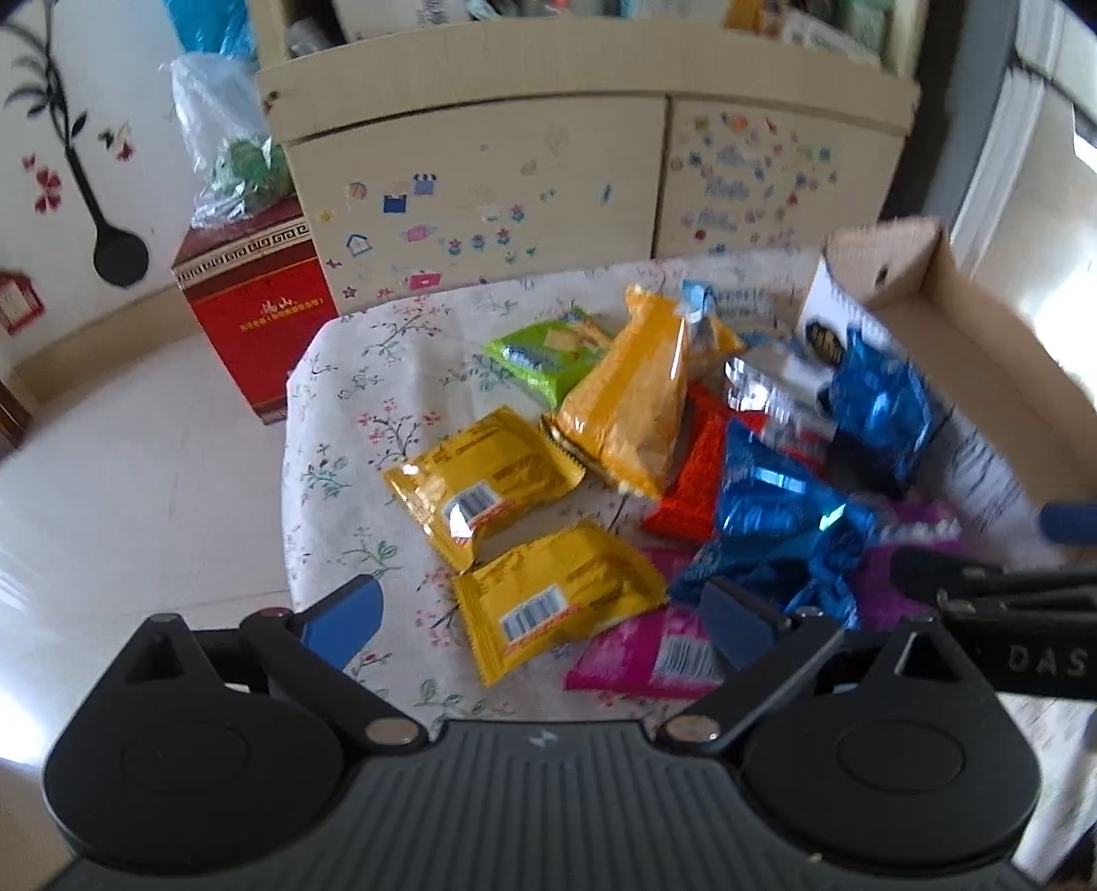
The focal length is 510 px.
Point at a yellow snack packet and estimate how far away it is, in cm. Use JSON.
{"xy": [557, 589], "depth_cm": 20.7}
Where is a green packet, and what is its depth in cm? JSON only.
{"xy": [554, 354], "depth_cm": 31.3}
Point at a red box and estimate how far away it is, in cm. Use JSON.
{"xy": [253, 283], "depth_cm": 49.6}
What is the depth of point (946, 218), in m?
0.38
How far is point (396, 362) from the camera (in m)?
0.34
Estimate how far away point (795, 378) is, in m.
0.26
